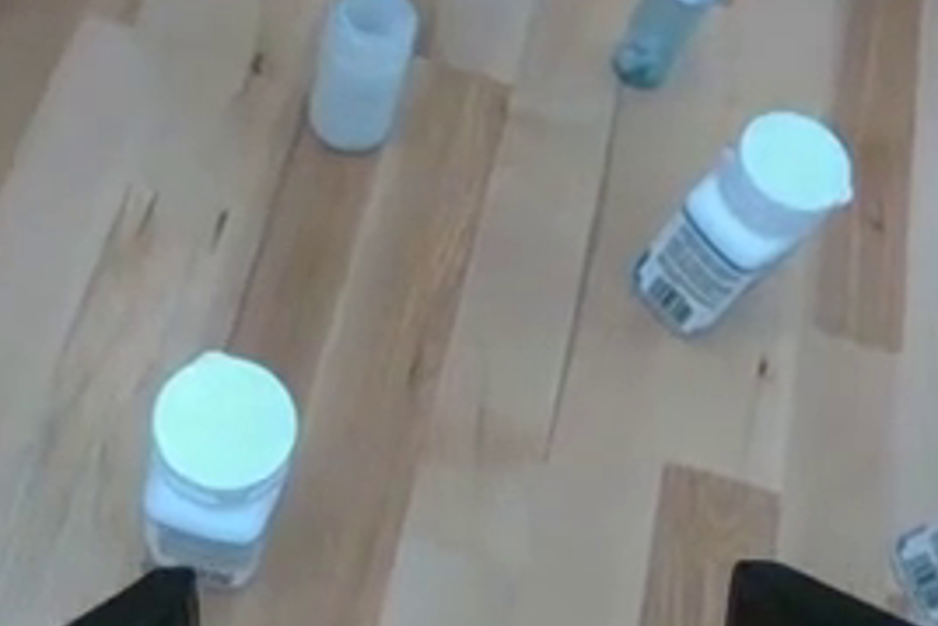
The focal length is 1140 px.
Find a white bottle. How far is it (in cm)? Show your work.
Location: (775, 187)
Opposite edges: (652, 309), (830, 131)
Apparent span = √((830 - 652)² + (309 - 131)²) = 252 px
Actual span ≈ 8.8 cm
Distance = focal length × actual span / apparent span = 1140 × 8.8 / 252 = 39.8 cm
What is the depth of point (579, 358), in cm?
42.7
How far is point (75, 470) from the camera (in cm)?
38.1
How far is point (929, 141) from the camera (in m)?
0.496
